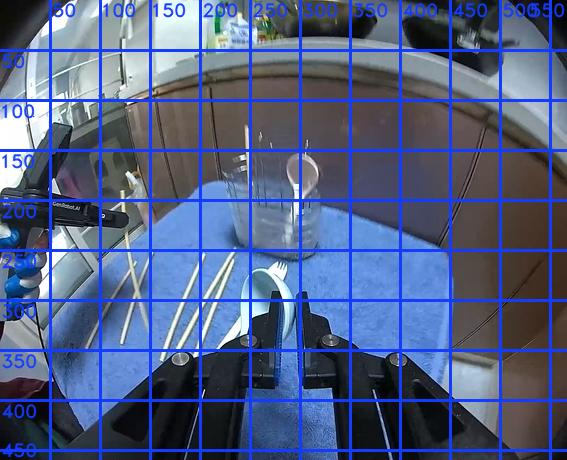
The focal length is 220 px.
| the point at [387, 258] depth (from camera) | 34cm |
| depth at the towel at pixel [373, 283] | 31cm |
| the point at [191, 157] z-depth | 56cm |
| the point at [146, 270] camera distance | 32cm |
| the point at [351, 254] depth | 35cm |
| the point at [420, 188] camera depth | 33cm |
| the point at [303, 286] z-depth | 31cm |
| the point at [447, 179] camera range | 30cm |
